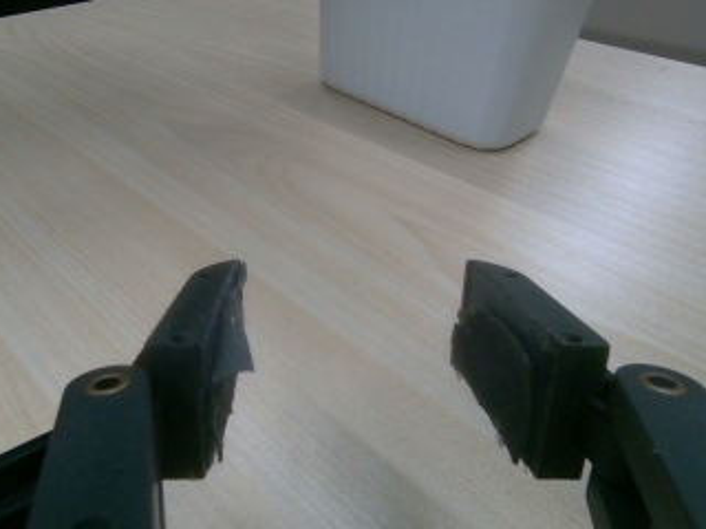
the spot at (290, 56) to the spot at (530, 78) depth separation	12.2 centimeters
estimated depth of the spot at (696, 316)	18.6 centimeters
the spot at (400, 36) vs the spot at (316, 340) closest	the spot at (316, 340)
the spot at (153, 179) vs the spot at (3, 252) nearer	the spot at (3, 252)
